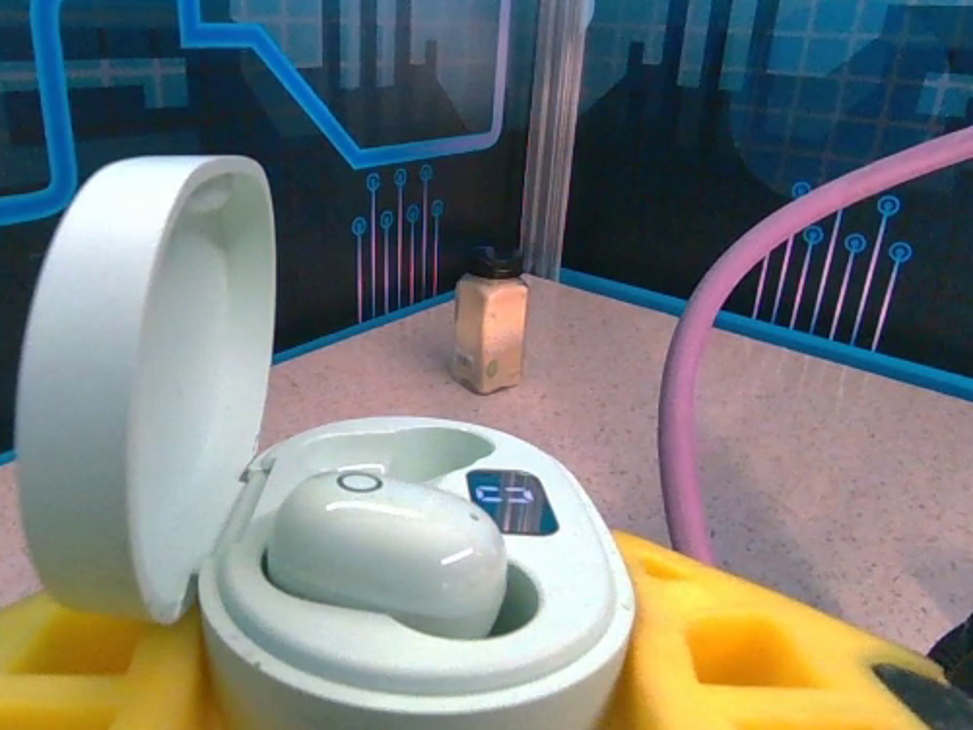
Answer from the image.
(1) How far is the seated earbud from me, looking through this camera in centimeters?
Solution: about 6.2cm
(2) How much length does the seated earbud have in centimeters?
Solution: about 2.0cm
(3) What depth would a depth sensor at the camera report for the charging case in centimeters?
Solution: about 5.3cm
